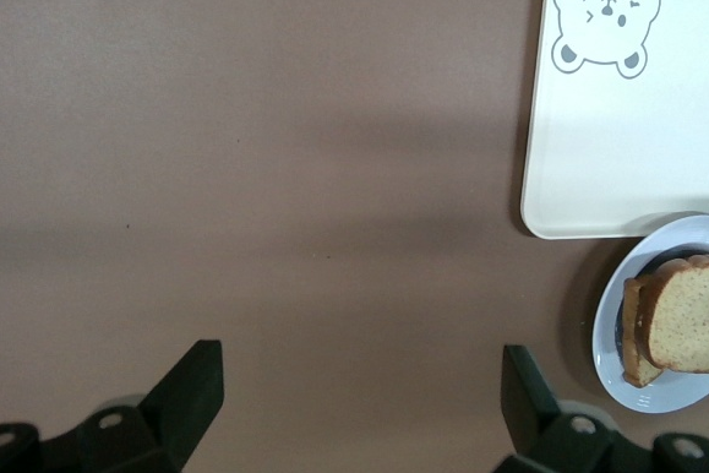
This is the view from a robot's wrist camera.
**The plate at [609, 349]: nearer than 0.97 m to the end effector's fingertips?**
yes

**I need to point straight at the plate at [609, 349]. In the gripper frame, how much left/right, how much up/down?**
right by 0.228 m and down by 0.127 m

